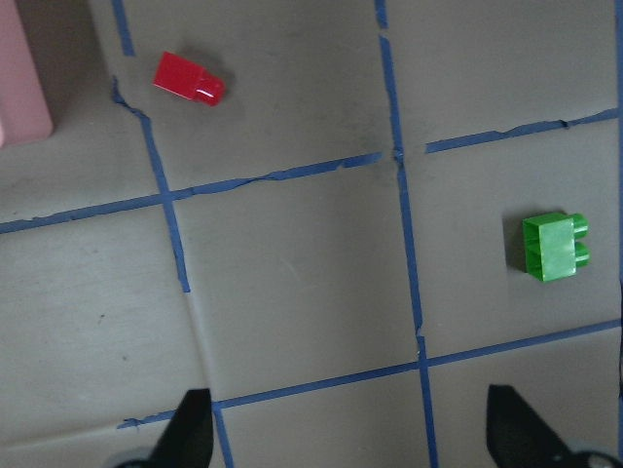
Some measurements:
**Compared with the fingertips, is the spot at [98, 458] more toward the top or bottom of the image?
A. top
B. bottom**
B.

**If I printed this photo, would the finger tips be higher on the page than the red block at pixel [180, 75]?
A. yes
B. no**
B.

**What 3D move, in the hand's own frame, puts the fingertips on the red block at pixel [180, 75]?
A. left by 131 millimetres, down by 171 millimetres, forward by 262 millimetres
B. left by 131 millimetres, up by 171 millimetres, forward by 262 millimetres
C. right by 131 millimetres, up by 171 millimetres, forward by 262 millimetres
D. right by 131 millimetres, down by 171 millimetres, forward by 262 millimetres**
B.

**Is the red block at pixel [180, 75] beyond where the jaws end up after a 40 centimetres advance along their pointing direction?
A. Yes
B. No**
B.

